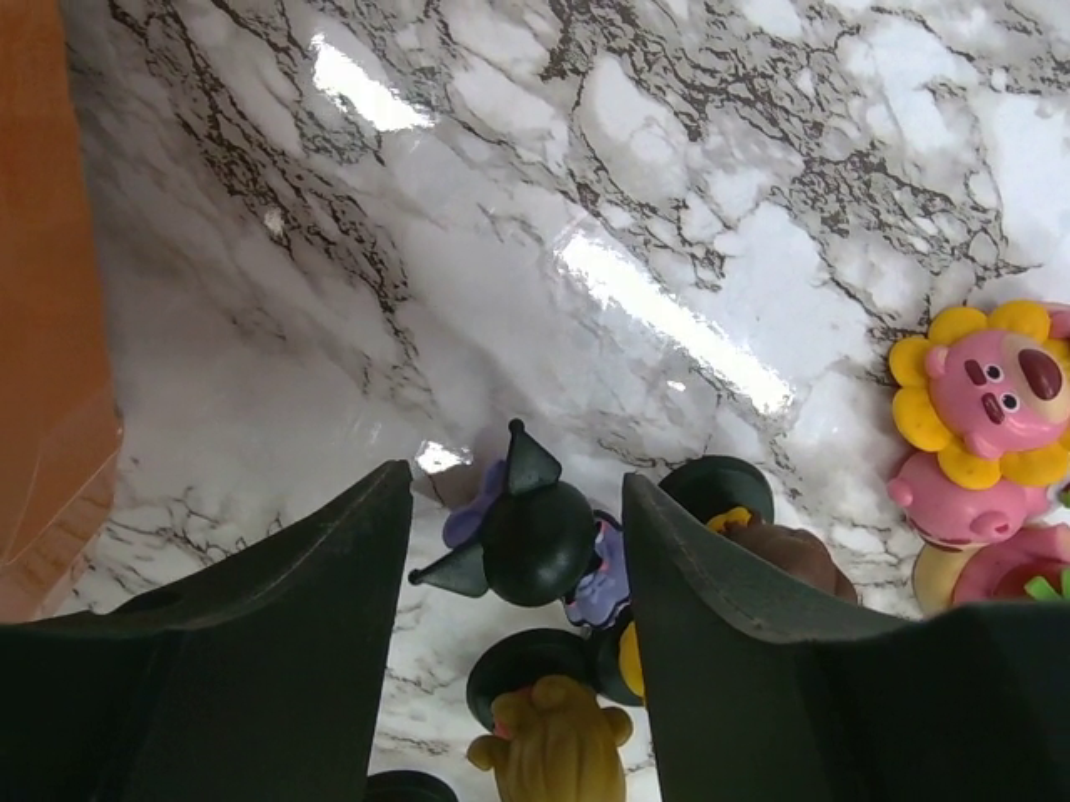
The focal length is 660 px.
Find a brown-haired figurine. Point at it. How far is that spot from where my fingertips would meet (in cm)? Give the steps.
Where the fingertips would meet: at (511, 491), depth: about 14.9 cm
Brown-haired figurine: at (552, 744), depth: about 18.4 cm
Ahead = object depth - fingertip depth = 18.4 - 14.9 = 3.5 cm
Right of the fingertips: about 1.0 cm
Down from the fingertips: about 7.6 cm
Distance = sqrt(ahead^2 + right^2 + down^2) = sqrt(3.5^2 + 1.0^2 + 7.6^2) = 8.4 cm
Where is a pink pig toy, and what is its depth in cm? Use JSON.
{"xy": [957, 517], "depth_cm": 19.5}
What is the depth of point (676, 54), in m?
0.168
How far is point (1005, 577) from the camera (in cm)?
21.0
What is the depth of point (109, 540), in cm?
18.2
